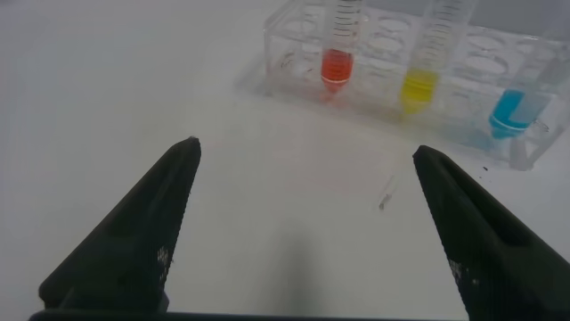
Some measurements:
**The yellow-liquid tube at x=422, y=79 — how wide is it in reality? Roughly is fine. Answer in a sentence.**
The estimated width of the yellow-liquid tube at x=422, y=79 is 24 millimetres.

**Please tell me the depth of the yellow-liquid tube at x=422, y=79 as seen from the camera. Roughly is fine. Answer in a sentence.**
In this image, the depth of the yellow-liquid tube at x=422, y=79 is roughly 230 millimetres.

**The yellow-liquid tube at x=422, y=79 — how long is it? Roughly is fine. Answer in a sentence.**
Based on the photo, the length of the yellow-liquid tube at x=422, y=79 is estimated at 37 millimetres.

